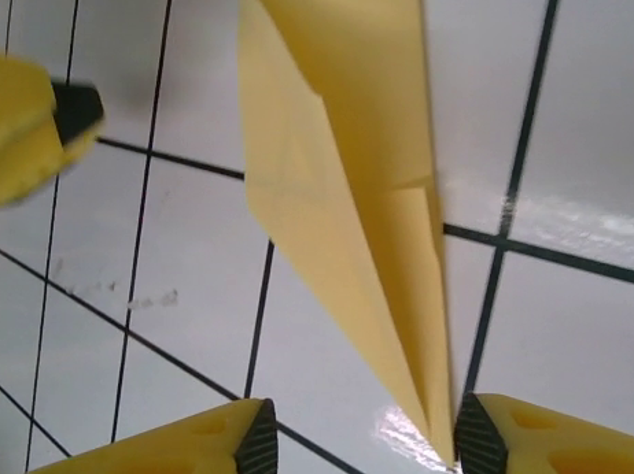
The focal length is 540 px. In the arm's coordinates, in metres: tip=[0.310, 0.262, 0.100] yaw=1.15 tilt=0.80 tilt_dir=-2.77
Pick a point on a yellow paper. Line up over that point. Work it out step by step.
Yellow paper: pixel (341, 191)
Going straight down, the gripper lands at: (542, 348)
Error right in the image: about -0.072 m
Error up in the image: about 0.055 m
Image right, in the arm's axes = (cos(yaw), sin(yaw)) = (cos(1.15), sin(1.15)) = (0.408, 0.913)
Image up, in the arm's axes = (-sin(yaw), cos(yaw)) = (-0.913, 0.408)
Move = error right * image right + error up * image up = -0.072 * (0.408, 0.913) + 0.055 * (-0.913, 0.408) = (-0.080, -0.043) m
New position = tip + move = (0.310, 0.262) + (-0.080, -0.043) = (0.230, 0.219) m
Length of the move = sqrt((-0.080)^2 + (-0.043)^2) = 0.091 m
Lined up before moving (within 0.02 m)? 0.091 >= 0.02, so no
